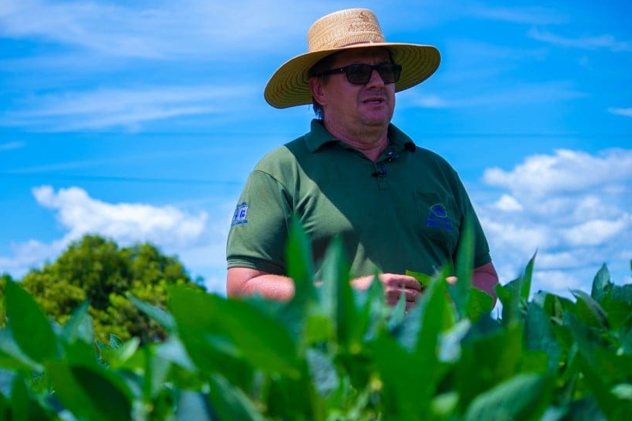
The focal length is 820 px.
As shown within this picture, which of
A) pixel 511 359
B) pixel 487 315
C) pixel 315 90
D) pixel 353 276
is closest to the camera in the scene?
pixel 511 359

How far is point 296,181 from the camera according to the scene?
13.9 feet

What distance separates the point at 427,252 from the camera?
429 centimetres

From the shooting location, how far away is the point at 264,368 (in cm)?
70

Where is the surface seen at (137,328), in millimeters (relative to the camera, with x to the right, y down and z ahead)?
(-3116, 2052, 14228)

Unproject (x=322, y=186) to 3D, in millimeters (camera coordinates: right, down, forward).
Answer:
(36, -122, 4215)

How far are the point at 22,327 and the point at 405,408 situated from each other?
1.49 feet

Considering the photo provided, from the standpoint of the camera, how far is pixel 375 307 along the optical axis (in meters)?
0.85

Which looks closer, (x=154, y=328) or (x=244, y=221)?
(x=244, y=221)

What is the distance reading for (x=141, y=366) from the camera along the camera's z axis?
0.90 meters

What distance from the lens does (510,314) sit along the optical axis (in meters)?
0.94

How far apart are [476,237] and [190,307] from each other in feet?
13.2

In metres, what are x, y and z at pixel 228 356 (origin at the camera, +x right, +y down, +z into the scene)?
(-0.08, 0.13, 0.75)

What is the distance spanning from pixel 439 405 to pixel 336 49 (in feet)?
13.4

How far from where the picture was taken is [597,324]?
4.01 feet

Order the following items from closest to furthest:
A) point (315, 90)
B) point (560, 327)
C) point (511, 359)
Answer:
point (511, 359) → point (560, 327) → point (315, 90)

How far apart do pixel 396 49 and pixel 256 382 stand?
442cm

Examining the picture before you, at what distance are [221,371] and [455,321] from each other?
0.28 meters

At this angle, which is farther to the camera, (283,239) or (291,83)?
(291,83)

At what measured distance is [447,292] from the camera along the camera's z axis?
106 cm

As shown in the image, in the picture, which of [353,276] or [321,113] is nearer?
[353,276]

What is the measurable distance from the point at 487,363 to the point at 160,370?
0.31m

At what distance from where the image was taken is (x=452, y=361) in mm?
752
